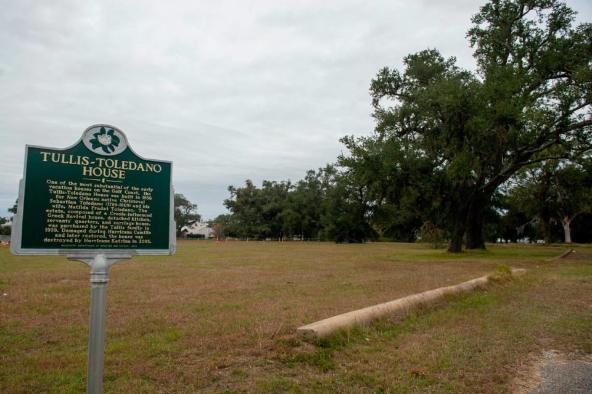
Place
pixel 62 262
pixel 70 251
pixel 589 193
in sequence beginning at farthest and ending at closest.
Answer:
pixel 589 193
pixel 62 262
pixel 70 251

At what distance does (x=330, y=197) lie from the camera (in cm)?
6619

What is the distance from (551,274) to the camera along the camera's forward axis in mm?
15078

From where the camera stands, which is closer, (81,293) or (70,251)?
(70,251)

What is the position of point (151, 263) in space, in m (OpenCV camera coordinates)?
(-6.35, 2.93, 19.36)

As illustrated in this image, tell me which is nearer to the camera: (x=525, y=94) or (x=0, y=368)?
(x=0, y=368)

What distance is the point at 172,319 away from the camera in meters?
7.49

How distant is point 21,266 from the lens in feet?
57.8

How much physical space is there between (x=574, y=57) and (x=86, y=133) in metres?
26.4

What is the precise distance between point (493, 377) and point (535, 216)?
56658mm

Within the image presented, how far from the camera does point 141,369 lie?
16.2 ft

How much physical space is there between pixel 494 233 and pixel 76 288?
7064cm

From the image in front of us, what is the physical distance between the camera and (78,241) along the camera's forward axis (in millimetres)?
4336

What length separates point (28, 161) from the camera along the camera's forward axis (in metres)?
4.23

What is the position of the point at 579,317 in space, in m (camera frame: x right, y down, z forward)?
(5.03, 2.14, 7.82)

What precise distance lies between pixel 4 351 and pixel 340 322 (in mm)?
4445

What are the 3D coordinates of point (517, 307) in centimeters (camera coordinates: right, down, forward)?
(438, 220, 873)

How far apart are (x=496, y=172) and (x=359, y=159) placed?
835 centimetres

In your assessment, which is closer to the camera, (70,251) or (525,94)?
(70,251)

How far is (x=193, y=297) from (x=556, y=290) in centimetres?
906

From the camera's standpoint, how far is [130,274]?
1457cm

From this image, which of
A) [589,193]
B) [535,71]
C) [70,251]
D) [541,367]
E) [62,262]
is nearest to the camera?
[70,251]

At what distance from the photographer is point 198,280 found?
521 inches
